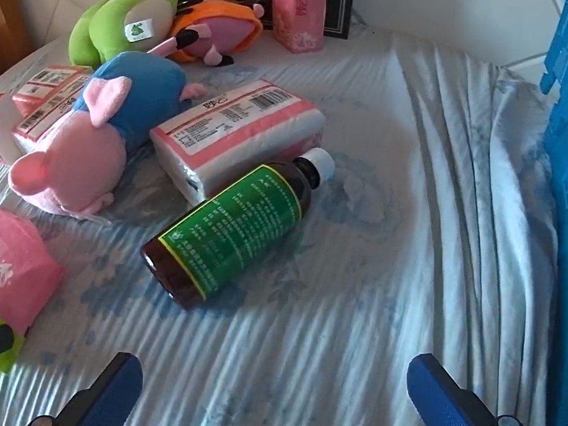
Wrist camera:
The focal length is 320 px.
**Question:** teleop here, will the brown bottle fit between the pads at 2 cm open?
**Answer:** no

**Question:** Tell me how far into the scene the brown bottle sits, measured from the camera. In centimeters, please.
**Answer:** About 17.8 cm from the camera.

**Question:** What is the distance between the green plush at x=135, y=20 and the brown bottle at x=230, y=229, measured point to point? In centimeters, please.
**Answer:** About 30.9 cm apart.

